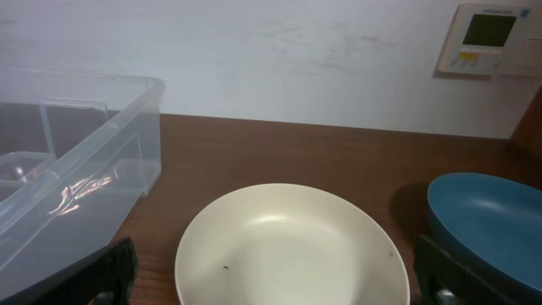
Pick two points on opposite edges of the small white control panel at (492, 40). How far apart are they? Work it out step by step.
True size ≈ 14.8 cm
Edges: (448, 36), (522, 43)
Size in pixels = √((522 − 448)² + (43 − 36)²) = 74 px
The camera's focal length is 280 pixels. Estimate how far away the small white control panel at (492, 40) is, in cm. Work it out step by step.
Depth = focal length × true size / size in pixels = 280 × 14.8 / 74 = 56.0 cm
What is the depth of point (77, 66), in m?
0.579
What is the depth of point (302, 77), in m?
0.586
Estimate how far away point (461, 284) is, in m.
0.068
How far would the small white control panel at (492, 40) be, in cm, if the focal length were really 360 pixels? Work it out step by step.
Depth = focal length × true size / size in pixels = 360 × 14.8 / 74 = 72.0 cm
